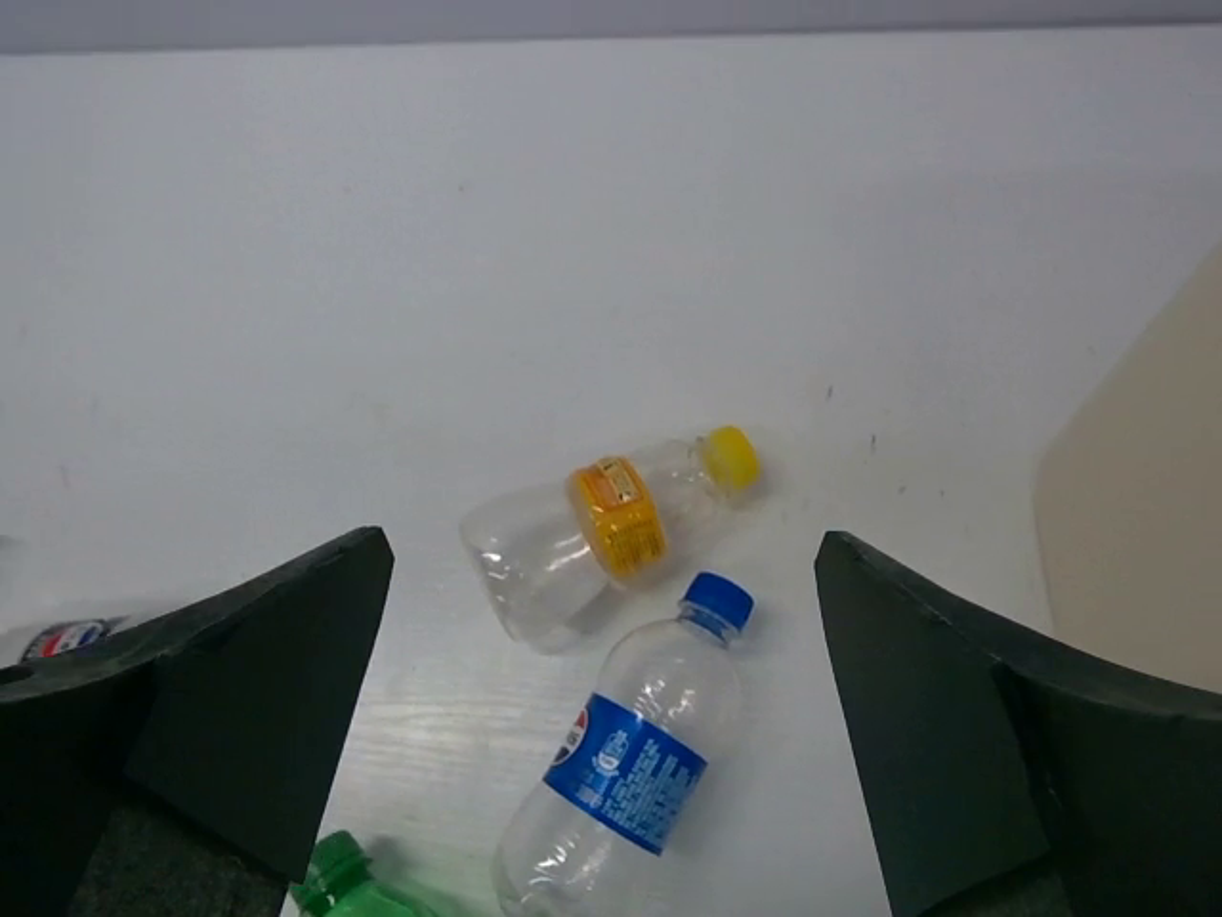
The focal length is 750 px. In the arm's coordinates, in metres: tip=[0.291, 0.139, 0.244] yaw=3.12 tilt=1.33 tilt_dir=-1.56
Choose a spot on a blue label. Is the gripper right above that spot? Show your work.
Blue label: pixel (631, 774)
Going straight down, the gripper lands at: (667, 692)
Error right in the image ~ -0.014 m
Error up in the image ~ -0.032 m
Image right, in the arm's axes = (cos(yaw), sin(yaw)) = (cos(3.12), sin(3.12)) = (-1.000, 0.022)
Image up, in the arm's axes = (-sin(yaw), cos(yaw)) = (-0.022, -1.000)
Move = error right * image right + error up * image up = -0.014 * (-1.000, 0.022) + (-0.032) * (-0.022, -1.000) = (0.015, 0.032) m
New position = tip + move = (0.291, 0.139) + (0.015, 0.032) = (0.306, 0.171) m
Length of the move = sqrt(0.015**2 + 0.032**2) = 0.035 m
Lined up (within 0.02 m)? 0.035 >= 0.02, so no
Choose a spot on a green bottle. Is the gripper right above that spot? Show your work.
Green bottle: pixel (337, 889)
Going straight down, the gripper lands at: (667, 692)
Error right in the image ~ -0.133 m
Error up in the image ~ -0.075 m
Image right, in the arm's axes = (cos(yaw), sin(yaw)) = (cos(3.12), sin(3.12)) = (-1.000, 0.022)
Image up, in the arm's axes = (-sin(yaw), cos(yaw)) = (-0.022, -1.000)
Move = error right * image right + error up * image up = -0.133 * (-1.000, 0.022) + (-0.075) * (-0.022, -1.000) = (0.135, 0.072) m
New position = tip + move = (0.291, 0.139) + (0.135, 0.072) = (0.426, 0.211) m
Length of the move = sqrt(0.135**2 + 0.072**2) = 0.153 m
Lined up (within 0.02 m)? 0.153 >= 0.02, so no
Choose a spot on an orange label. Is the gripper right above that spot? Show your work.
Orange label: pixel (608, 495)
Going straight down, the gripper lands at: (667, 692)
Error right in the image ~ -0.026 m
Error up in the image ~ 0.085 m
Image right, in the arm's axes = (cos(yaw), sin(yaw)) = (cos(3.12), sin(3.12)) = (-1.000, 0.022)
Image up, in the arm's axes = (-sin(yaw), cos(yaw)) = (-0.022, -1.000)
Move = error right * image right + error up * image up = -0.026 * (-1.000, 0.022) + 0.085 * (-0.022, -1.000) = (0.024, -0.086) m
New position = tip + move = (0.291, 0.139) + (0.024, -0.086) = (0.315, 0.053) m
Length of the move = sqrt(0.024**2 + (-0.086)**2) = 0.089 m
Lined up (within 0.02 m)? 0.089 >= 0.02, so no
